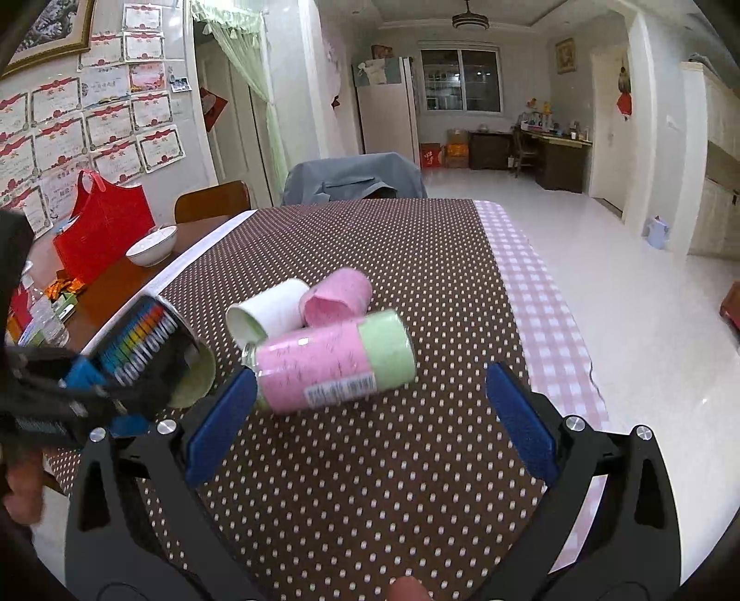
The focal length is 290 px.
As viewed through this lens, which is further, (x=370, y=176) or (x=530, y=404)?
(x=370, y=176)

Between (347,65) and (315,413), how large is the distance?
12.432ft

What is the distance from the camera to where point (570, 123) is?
9.492ft

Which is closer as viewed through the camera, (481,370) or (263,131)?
(481,370)

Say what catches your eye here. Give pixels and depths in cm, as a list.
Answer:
- dotted tablecloth (370, 241): 50.5 cm

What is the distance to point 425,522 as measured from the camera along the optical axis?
5.48 inches

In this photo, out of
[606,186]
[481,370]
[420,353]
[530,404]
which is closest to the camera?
[530,404]

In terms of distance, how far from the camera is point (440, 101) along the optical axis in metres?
3.950

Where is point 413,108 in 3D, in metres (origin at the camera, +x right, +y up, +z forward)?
(0.528, 2.275, 3.127)

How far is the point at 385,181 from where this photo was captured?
902 mm

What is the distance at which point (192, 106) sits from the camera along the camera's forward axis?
1.132 m

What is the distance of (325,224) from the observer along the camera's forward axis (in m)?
0.592

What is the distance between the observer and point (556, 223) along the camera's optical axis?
218.2 cm

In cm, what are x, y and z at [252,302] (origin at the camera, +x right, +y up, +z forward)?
(-11.7, -1.6, 26.4)

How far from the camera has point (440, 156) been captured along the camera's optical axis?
4265mm

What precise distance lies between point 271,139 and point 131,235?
1660mm

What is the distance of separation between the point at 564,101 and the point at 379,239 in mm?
4580

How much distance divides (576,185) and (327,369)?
13.490ft
